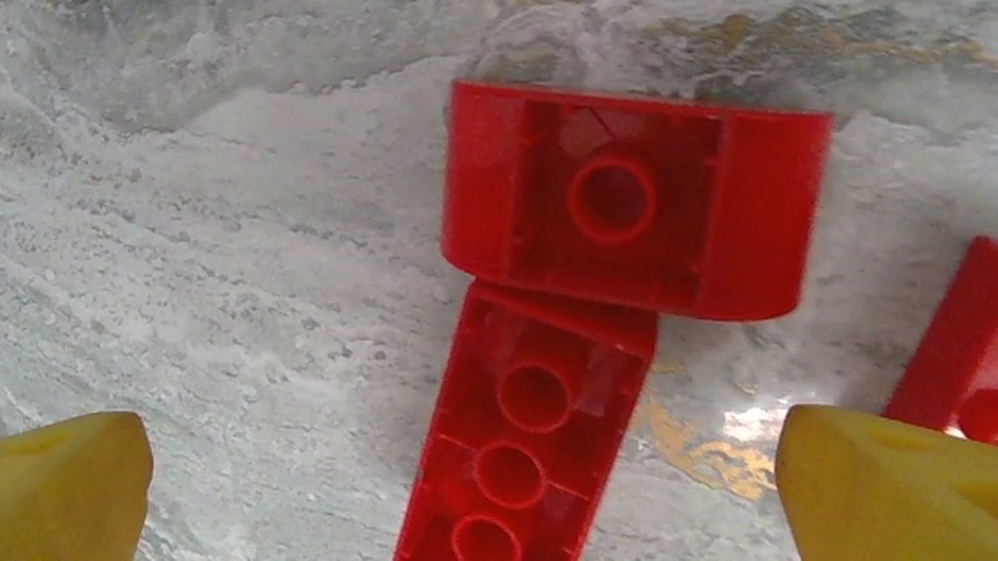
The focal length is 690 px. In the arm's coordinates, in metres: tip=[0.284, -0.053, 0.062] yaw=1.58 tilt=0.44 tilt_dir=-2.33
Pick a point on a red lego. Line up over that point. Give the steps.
Red lego: pixel (543, 376)
Spot straight below the gripper: (510, 371)
Offset right in the image: about 0.005 m
Offset up in the image: about -0.002 m
Image right, in the arm's axes = (cos(yaw), sin(yaw)) = (cos(1.58), sin(1.58)) = (-0.009, 1.000)
Image up, in the arm's axes = (-sin(yaw), cos(yaw)) = (-1.000, -0.009)
Move = offset right * image right + offset up * image up = 0.005 * (-0.009, 1.000) + (-0.002) * (-1.000, -0.009) = (0.002, 0.005) m
New position = tip + move = (0.284, -0.053) + (0.002, 0.005) = (0.286, -0.048) m
Distance to move = sqrt(0.002^2 + 0.005^2) = 0.005 m
Lined up already (within 0.02 m)? 0.005 < 0.02, so yes
